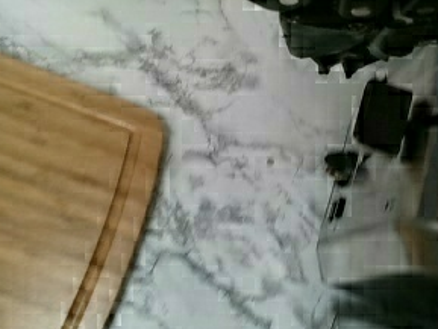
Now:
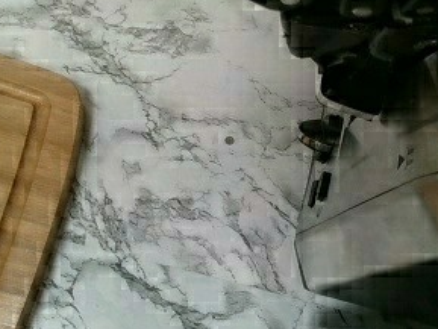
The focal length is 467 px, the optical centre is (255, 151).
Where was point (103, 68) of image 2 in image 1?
[177, 102]
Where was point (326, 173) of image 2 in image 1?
[342, 199]
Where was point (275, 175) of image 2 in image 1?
[304, 191]
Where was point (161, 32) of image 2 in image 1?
[221, 72]
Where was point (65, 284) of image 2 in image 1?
[148, 267]
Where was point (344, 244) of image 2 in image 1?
[351, 255]
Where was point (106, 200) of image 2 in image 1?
[178, 206]
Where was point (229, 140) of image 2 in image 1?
[270, 161]
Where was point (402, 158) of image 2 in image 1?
[388, 202]
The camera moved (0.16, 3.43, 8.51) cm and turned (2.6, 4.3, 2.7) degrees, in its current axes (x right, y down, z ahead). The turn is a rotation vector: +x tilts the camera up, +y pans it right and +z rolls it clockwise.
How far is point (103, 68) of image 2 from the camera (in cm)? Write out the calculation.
In image 1: (177, 102)
Lens distortion: small
With the camera's turn undone = (177, 102) rotated by (-2.6, -4.3, -2.7) degrees = (139, 127)
Disparity in y = 127 - 68 = 59 px
Pixels from centre = 127 - 151 = -24 px
Depth = (focal length * move down - pixels from centre * move ahead) / disparity = (467 * 3.43 - (-24) * 8.51) / 59 = (1601.81 - (-204.24)) / 59 = 1806.05 / 59 = 30.6 cm
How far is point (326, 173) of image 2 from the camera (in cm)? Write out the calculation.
In image 1: (342, 199)
Lens distortion: small
With the camera's turn undone = (342, 199) rotated by (-2.6, -4.3, -2.7) degrees = (309, 217)
Disparity in y = 217 - 173 = 44 px
Pixels from centre = 217 - 151 = 66 px
Depth = (focal length * move down - pixels from centre * move ahead) / disparity = (467 * 3.43 - 66 * 8.51) / 44 = (1601.81 - 561.66) / 44 = 1040.15 / 44 = 23.6 cm
